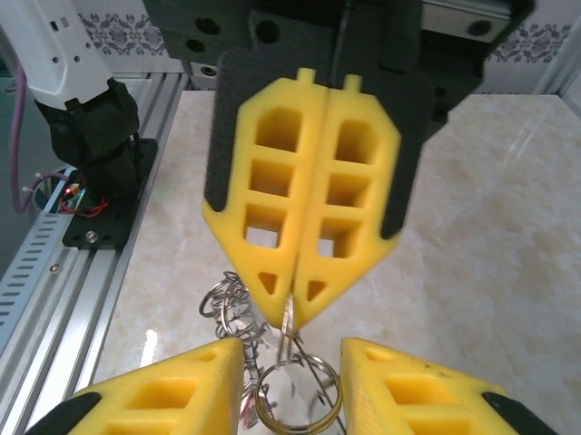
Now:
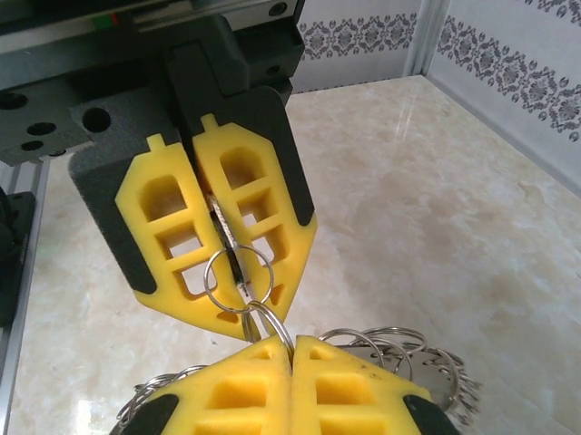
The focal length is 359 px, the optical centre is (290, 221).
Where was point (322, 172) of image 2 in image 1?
[423, 178]
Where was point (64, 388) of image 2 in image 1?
[153, 314]
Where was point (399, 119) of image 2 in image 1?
[518, 137]
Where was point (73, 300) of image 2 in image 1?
[173, 242]
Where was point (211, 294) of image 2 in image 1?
moved
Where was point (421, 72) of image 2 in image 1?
[558, 92]
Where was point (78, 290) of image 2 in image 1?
[178, 234]
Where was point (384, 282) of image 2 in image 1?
[465, 303]
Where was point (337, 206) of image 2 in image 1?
[431, 215]
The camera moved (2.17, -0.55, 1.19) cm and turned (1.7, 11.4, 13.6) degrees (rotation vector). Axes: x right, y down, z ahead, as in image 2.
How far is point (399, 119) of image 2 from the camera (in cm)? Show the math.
Match in image 1: (518, 137)
Lens distortion: small
Corrected for the turn = (518, 137) rotated by (-1.7, -11.4, -13.6) degrees = (406, 117)
Parallax in x = 406 − 399 = 7 px, too small to triangulate
Estimated depth ≈ 63.0 cm
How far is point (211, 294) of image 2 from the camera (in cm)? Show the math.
Match in image 1: it moved, so can't triangulate
Estimated depth ≈ 9.6 cm
